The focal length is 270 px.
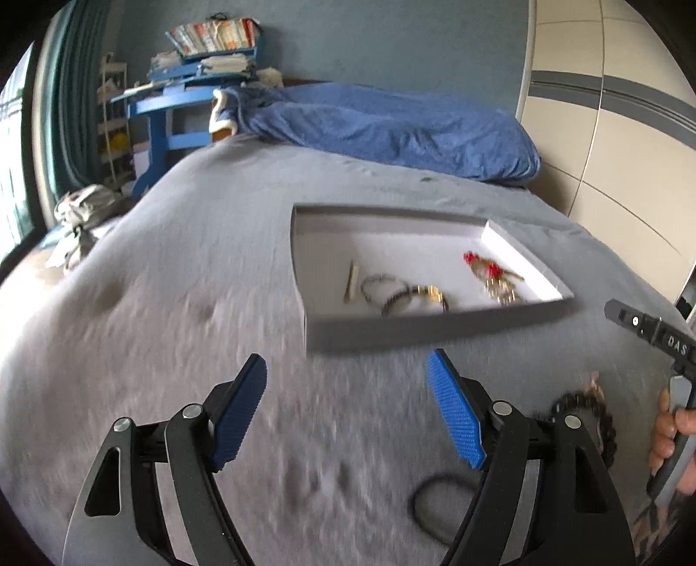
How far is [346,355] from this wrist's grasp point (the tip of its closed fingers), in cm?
5.1

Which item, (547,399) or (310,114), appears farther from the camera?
(310,114)

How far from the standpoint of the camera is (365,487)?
10.9 centimetres

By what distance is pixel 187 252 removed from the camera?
0.250m

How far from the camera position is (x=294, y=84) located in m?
1.306

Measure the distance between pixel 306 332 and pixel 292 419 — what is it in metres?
0.053

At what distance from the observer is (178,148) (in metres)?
1.364

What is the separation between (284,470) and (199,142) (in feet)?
6.160

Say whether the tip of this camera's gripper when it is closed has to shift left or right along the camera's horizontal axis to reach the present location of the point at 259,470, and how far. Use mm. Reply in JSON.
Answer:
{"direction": "left", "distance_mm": 45}

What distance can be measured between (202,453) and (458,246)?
0.361 m

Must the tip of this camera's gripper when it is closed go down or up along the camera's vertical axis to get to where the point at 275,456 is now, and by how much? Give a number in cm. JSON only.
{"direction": "down", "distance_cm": 5.3}

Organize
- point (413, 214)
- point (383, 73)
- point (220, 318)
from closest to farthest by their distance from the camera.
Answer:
1. point (220, 318)
2. point (413, 214)
3. point (383, 73)

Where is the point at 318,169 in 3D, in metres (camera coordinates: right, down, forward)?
(-0.074, -0.287, 0.605)

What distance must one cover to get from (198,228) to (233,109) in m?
0.786

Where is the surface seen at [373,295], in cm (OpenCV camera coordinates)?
(2.1, 0.7, 23.5)

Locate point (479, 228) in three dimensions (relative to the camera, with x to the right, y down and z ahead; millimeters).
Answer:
(200, -90, 369)

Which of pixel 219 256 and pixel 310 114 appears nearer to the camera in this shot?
pixel 219 256

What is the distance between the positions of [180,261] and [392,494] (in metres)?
0.271

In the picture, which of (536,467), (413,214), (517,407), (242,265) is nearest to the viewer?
(536,467)

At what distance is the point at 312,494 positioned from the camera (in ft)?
0.335

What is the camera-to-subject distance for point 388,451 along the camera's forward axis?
12.7 cm

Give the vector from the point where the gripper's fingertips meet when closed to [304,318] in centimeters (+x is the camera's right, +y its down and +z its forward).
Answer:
(-2.6, -1.6, 2.7)

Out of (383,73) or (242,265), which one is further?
(383,73)

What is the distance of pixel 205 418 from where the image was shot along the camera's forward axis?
6.6cm

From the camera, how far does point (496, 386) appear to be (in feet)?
0.551

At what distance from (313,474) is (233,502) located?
0.045m

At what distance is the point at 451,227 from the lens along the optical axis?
35.8cm
